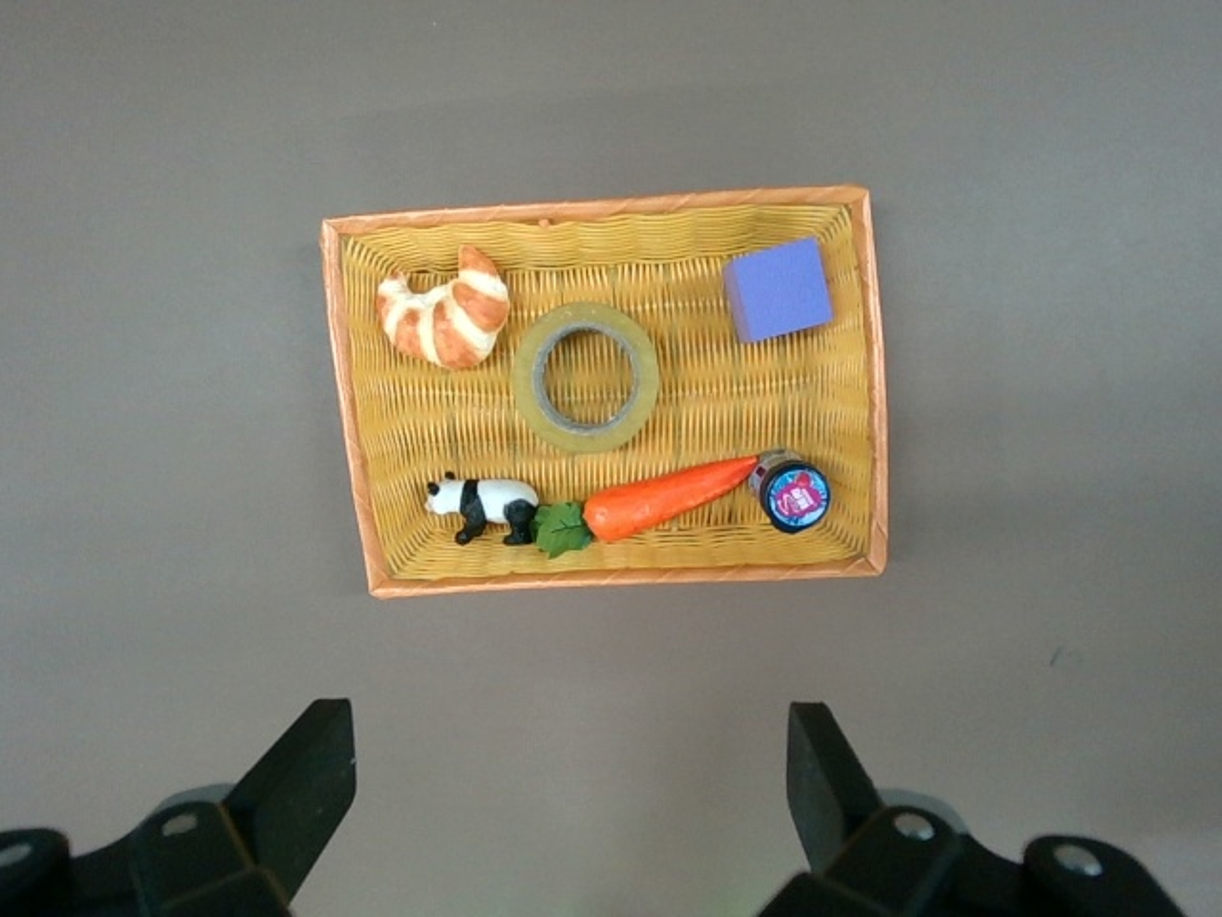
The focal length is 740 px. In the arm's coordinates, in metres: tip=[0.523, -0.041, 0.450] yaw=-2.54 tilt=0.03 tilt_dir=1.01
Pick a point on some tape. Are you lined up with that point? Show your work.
Tape: pixel (562, 430)
Spot straight below the gripper: (620, 490)
Gap right in the image ≈ -0.043 m
Gap up in the image ≈ 0.050 m
Image right, in the arm's axes = (cos(yaw), sin(yaw)) = (cos(-2.54), sin(-2.54)) = (-0.824, -0.566)
Image up, in the arm's axes = (-sin(yaw), cos(yaw)) = (0.566, -0.824)
Move = gap right · image right + gap up · image up = -0.043 · (-0.824, -0.566) + 0.050 · (0.566, -0.824) = (0.064, -0.017) m
New position = tip + move = (0.523, -0.041) + (0.064, -0.017) = (0.587, -0.058) m
Length of the move = √(0.064² + (-0.017)²) = 0.066 m
Lined up (within 0.02 m)? 0.066 ≥ 0.02, so no
